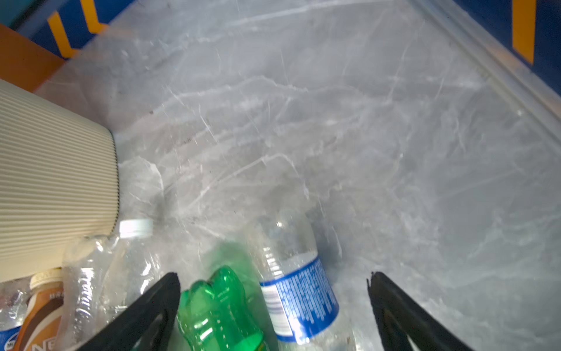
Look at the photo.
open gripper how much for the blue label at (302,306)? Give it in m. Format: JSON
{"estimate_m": 0.050}
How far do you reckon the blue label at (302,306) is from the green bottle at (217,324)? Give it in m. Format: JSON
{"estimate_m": 0.080}
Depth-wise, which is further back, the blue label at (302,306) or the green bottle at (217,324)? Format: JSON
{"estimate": "green bottle"}
